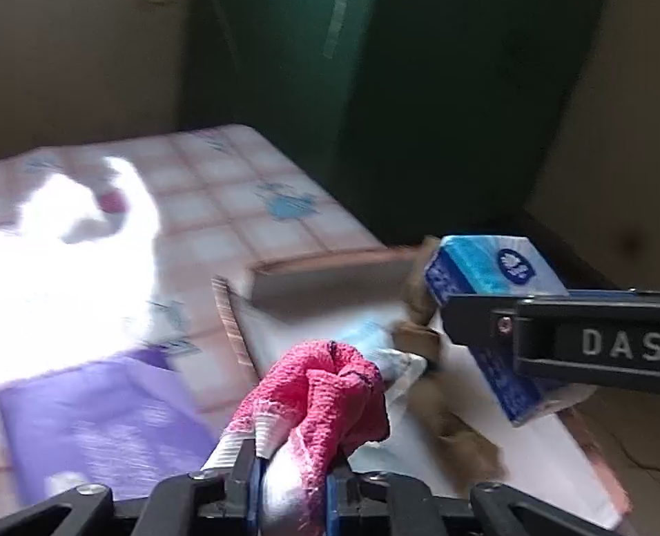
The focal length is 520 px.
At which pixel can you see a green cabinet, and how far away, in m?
(395, 35), 0.730 m

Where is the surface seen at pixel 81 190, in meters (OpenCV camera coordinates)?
(-0.243, -0.082, 0.464)

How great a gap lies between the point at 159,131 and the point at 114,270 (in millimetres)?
936

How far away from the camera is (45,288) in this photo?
353 mm

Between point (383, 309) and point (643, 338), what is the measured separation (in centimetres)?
31.9

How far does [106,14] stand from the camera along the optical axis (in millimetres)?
937

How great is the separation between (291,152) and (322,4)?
27.2cm

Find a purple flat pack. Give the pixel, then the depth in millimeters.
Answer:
(104,422), 200 millimeters

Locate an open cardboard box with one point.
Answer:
(429, 388)

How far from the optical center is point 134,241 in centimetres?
42.2

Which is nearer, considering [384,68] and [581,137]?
[384,68]

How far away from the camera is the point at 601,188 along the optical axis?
1.217 metres

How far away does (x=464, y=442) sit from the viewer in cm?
29.3

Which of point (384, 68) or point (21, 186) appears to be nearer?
point (21, 186)

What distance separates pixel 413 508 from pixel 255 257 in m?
0.368

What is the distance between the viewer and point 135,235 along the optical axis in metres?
0.430

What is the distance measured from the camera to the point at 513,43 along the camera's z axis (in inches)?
35.89

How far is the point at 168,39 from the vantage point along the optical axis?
1.073 m

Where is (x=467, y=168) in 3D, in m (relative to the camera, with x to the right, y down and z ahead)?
(0.298, -0.220, 1.078)

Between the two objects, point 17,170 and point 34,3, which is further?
point 34,3
